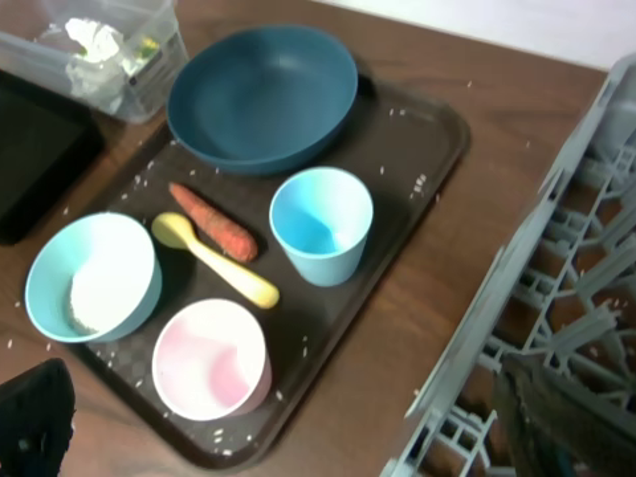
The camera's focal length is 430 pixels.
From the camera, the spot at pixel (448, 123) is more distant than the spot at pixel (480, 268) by 69 mm.
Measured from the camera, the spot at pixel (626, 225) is 345 mm away.
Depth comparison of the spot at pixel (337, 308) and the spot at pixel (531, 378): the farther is the spot at pixel (337, 308).
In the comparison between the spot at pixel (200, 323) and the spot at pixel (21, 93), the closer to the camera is the spot at pixel (200, 323).
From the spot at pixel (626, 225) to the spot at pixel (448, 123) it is 180 mm.
